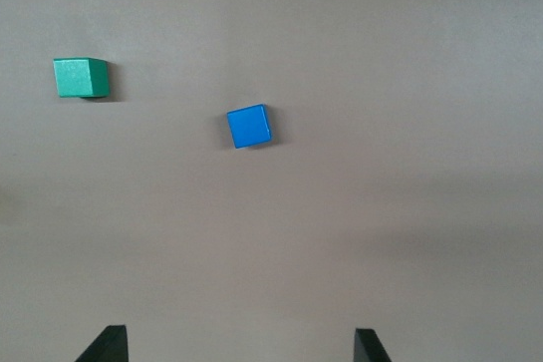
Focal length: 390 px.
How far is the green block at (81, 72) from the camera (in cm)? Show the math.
Real span ≈ 4.9 cm
Opposite edges: (81, 58), (81, 97)
Span in pixels = 97 - 58 = 39 px
Distance = focal length · real span / span in pixels = 390 · 4.9 / 39 = 49.0 cm
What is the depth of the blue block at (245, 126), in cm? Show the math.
Real span ≈ 5.1 cm
Opposite edges: (231, 130), (268, 121)
Span in pixels = √((268 - 231)² + (130 - 121)²) = 38 px
Distance = focal length · real span / span in pixels = 390 · 5.1 / 38 = 52.3 cm
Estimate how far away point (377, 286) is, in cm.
61.4
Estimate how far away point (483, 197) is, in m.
0.57
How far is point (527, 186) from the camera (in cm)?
56.5
